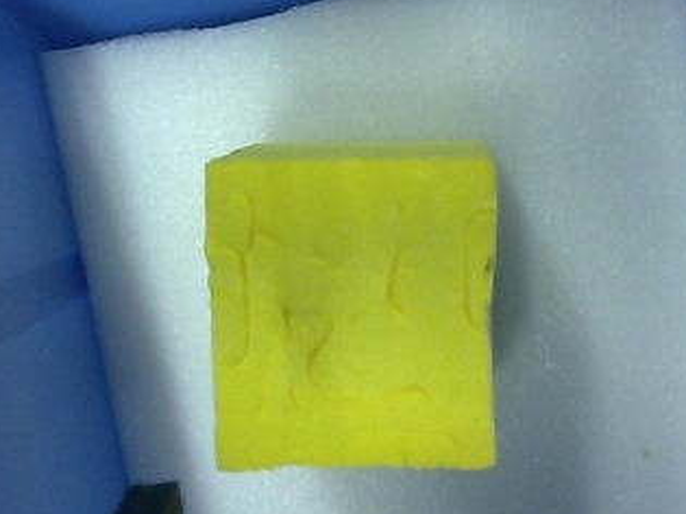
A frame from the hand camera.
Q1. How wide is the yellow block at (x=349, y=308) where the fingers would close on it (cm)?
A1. 5.7 cm

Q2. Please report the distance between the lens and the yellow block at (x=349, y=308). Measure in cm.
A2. 20.5 cm

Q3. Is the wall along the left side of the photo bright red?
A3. No, it's blue.

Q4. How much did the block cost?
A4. The photo doesn't show what the block cost, so I can't tell.

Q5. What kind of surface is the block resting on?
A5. It rests on a white, foam-like surface.

